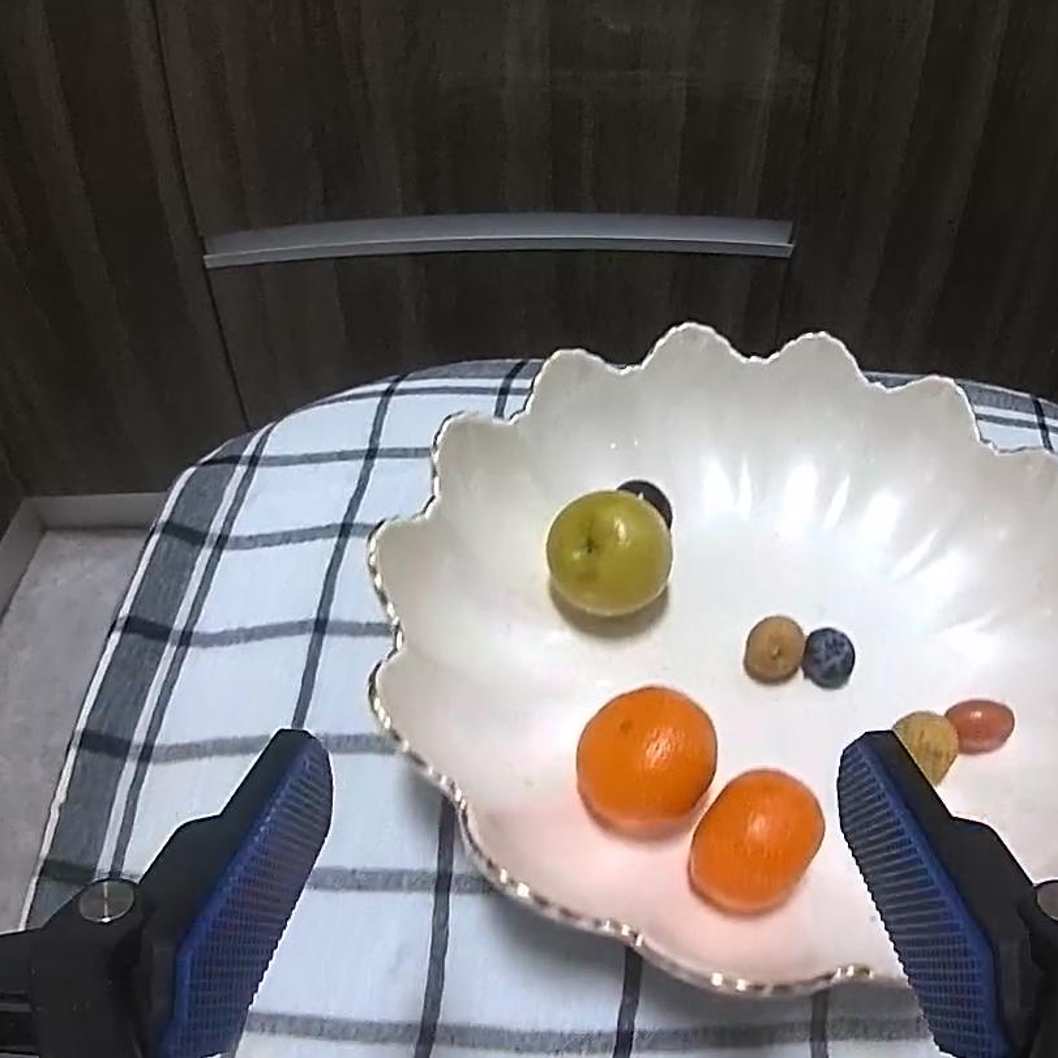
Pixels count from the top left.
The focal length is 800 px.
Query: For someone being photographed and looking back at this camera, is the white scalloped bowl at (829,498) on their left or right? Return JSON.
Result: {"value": "left"}
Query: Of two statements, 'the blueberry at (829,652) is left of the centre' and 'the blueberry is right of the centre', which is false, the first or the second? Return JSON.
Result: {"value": "the first"}
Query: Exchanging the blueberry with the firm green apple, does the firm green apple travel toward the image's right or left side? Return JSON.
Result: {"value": "right"}
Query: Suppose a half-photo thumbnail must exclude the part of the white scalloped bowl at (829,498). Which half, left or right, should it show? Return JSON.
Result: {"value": "left"}
